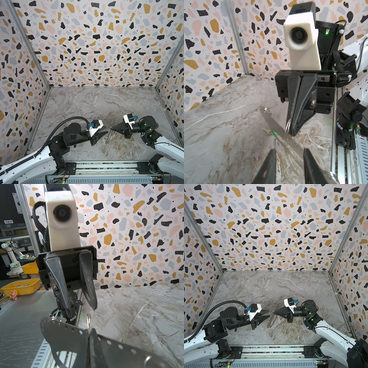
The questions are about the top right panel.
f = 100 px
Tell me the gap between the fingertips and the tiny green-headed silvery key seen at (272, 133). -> 36.7 cm.
